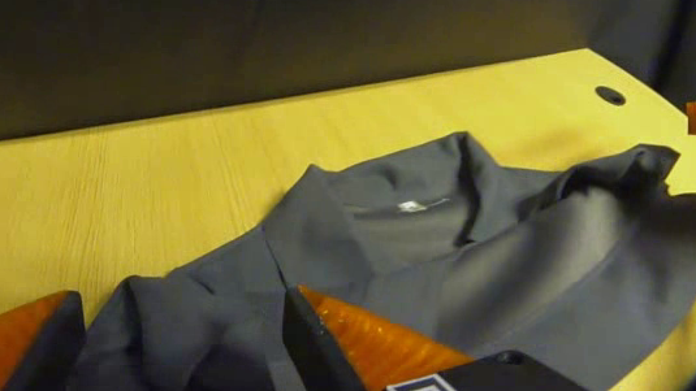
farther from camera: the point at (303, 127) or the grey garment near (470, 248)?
The point at (303, 127)
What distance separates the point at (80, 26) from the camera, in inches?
9.7 inches
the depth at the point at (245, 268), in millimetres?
278 millimetres
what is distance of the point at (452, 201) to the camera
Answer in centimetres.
34.9 centimetres
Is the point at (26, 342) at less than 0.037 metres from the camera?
No
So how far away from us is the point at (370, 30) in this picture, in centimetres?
38.7 centimetres
